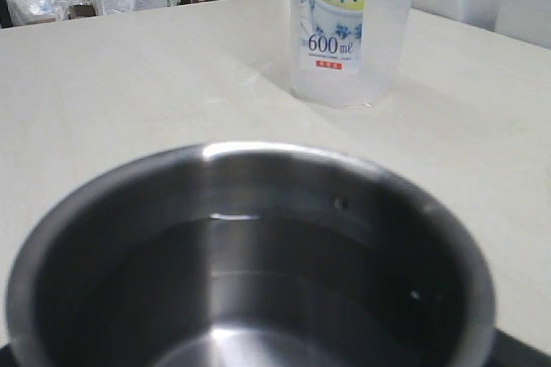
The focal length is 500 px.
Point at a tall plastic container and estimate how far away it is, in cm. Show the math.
Position in the image: (347, 25)
Endpoints: (291, 44), (401, 44)
Apparent span = 401 - 291 = 110 px
True span: about 7.0 cm
Distance = focal length * true span / apparent span = 500 * 7.0 / 110 = 31.8 cm
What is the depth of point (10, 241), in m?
0.23
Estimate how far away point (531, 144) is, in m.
0.29
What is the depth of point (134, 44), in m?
0.46
